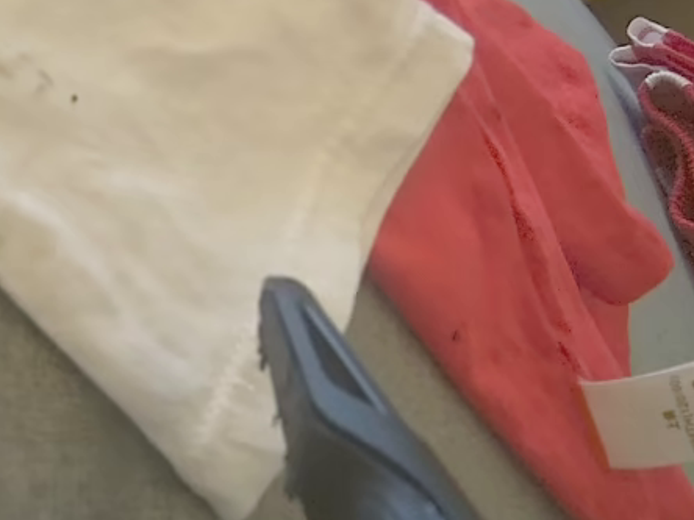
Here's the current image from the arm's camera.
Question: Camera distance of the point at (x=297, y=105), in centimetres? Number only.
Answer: 15.7

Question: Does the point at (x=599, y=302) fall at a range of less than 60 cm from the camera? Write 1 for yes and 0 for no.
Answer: 1

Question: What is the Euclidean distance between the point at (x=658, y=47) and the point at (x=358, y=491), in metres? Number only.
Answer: 0.434

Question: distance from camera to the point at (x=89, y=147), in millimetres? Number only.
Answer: 115

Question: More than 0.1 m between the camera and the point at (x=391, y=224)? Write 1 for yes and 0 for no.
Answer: 1

